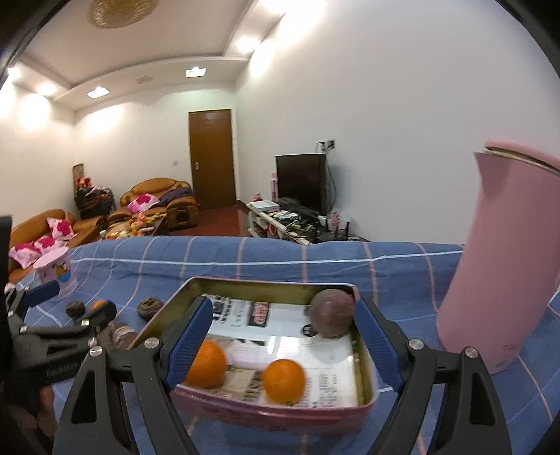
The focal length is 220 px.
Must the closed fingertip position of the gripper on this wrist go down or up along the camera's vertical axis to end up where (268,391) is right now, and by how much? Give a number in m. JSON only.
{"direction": "down", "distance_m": 0.081}

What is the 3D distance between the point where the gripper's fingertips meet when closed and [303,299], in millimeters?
129

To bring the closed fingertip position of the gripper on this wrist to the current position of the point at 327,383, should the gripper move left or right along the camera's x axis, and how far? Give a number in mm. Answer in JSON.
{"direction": "right", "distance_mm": 40}

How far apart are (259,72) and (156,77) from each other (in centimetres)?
207.0

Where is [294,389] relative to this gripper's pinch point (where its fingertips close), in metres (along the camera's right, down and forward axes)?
(0.008, 0.076, 0.005)

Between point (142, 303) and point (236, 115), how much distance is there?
453.5cm

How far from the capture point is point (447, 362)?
0.06 m

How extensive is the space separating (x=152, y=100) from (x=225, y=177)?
2.40m

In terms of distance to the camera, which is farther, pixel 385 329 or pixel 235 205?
pixel 235 205

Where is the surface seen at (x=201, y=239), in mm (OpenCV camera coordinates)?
(-129, -2, 331)

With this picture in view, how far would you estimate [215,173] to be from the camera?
4.12 meters

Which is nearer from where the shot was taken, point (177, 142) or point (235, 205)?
point (177, 142)

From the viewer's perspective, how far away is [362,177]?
4.283 ft

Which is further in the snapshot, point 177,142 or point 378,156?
point 177,142

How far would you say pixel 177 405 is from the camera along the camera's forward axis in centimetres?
12.7

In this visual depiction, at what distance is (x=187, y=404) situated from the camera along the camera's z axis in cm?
11.9

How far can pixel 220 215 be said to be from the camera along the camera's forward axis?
3846 mm

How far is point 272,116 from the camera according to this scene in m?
2.36

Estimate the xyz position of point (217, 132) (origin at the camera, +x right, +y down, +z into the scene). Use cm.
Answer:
(-131.5, -222.7, 386.3)

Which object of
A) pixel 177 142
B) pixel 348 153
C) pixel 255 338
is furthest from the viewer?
pixel 177 142

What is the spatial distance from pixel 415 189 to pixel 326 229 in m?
0.65

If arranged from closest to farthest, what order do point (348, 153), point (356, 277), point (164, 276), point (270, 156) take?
point (356, 277), point (164, 276), point (348, 153), point (270, 156)

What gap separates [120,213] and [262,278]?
348.0 centimetres

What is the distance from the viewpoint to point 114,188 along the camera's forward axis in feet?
10.58

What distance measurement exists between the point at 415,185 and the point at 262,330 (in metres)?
1.09

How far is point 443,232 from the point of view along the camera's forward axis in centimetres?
83.7

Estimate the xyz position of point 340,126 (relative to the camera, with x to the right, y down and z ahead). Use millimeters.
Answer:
(428, -839, 1372)
